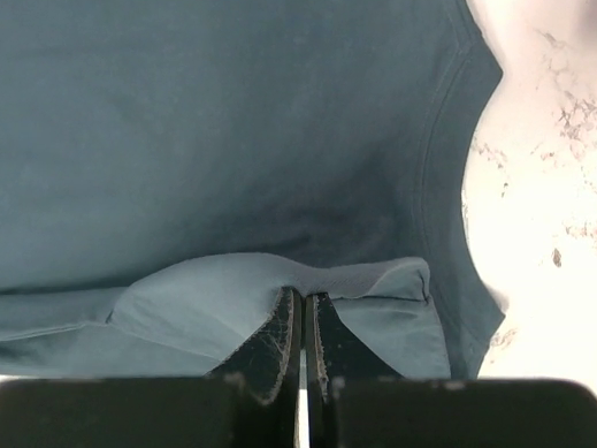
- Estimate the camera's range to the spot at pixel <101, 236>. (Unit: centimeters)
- 34.0 cm
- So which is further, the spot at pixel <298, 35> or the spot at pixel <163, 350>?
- the spot at pixel <163, 350>
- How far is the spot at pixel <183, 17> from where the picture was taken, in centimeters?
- 28.8 cm
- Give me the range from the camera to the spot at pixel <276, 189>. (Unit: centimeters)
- 30.2 cm
